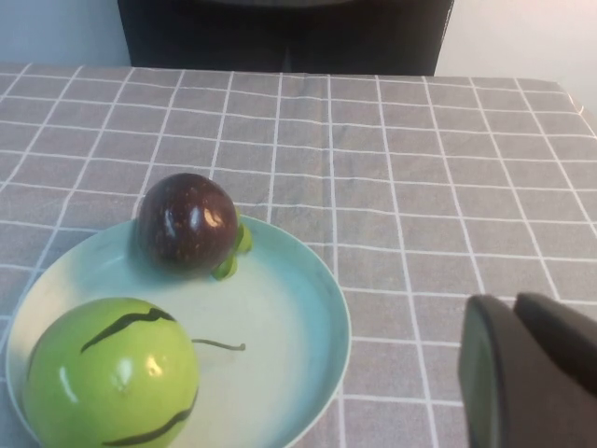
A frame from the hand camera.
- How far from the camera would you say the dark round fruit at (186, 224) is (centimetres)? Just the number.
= 33.3
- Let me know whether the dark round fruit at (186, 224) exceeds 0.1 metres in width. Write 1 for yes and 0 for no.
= 0
